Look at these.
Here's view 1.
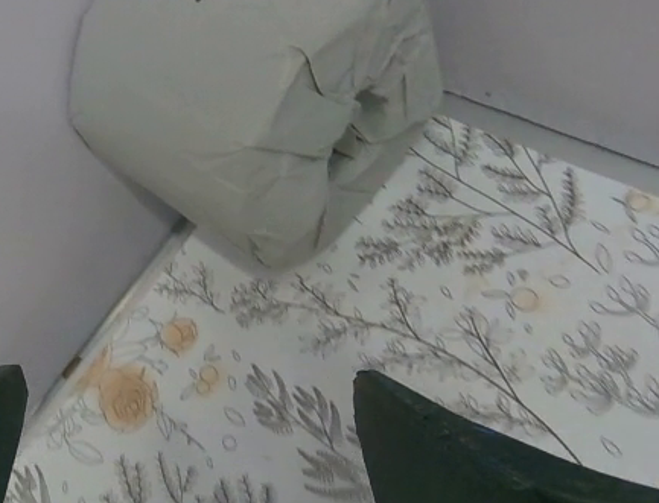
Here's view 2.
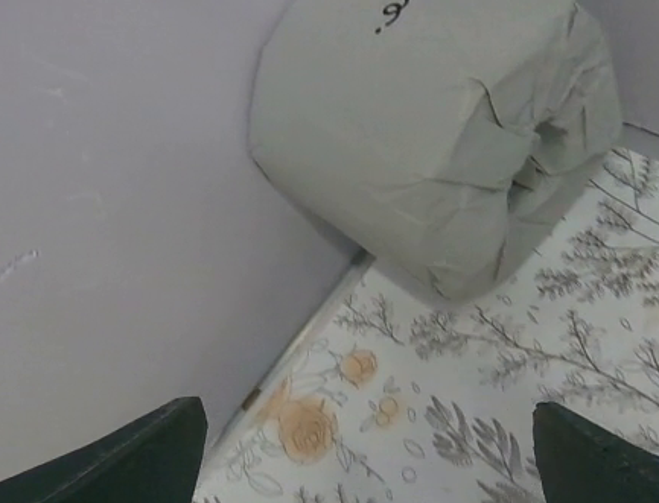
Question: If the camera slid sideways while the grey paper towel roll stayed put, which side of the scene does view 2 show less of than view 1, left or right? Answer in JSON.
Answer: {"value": "right"}

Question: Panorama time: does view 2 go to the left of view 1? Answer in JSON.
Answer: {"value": "yes"}

